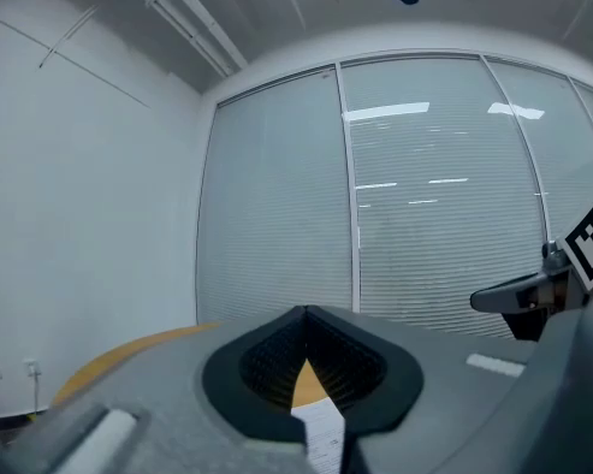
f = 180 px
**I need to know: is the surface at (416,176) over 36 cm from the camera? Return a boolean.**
True

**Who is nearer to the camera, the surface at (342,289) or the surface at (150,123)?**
surface at (342,289)

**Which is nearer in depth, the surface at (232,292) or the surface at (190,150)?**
surface at (232,292)

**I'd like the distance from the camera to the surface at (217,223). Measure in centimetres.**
119.7

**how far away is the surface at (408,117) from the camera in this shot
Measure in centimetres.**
78.5

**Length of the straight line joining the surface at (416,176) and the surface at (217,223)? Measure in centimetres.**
124.5

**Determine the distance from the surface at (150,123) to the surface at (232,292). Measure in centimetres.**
138.8

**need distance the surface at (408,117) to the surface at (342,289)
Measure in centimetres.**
101.8

